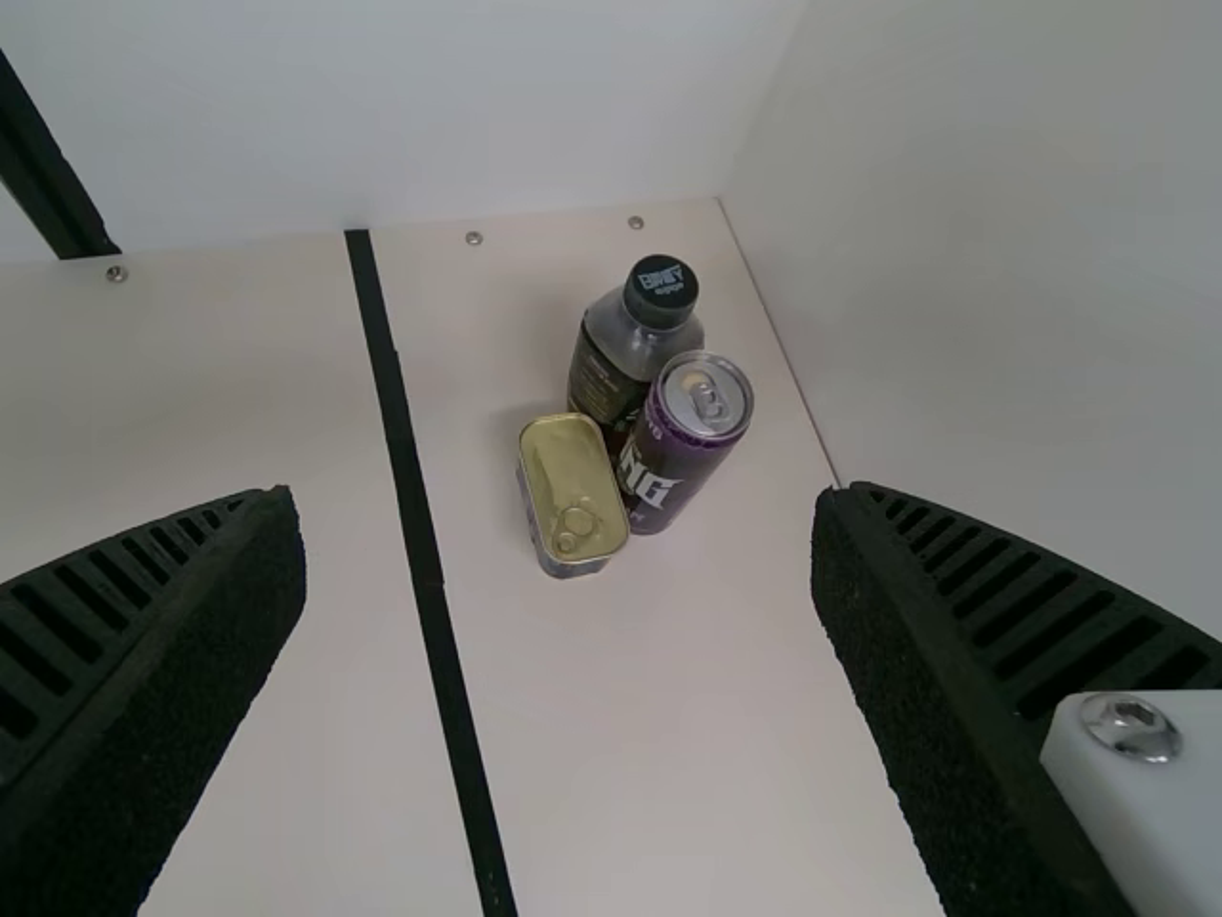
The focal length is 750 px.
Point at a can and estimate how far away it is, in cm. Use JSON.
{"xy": [694, 419], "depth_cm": 39.8}
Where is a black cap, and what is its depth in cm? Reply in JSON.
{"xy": [663, 287], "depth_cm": 41.1}
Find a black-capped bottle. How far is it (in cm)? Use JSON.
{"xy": [642, 323], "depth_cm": 42.0}
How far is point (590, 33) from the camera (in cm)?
48.9
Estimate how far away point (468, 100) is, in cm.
50.7
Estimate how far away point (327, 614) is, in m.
0.461
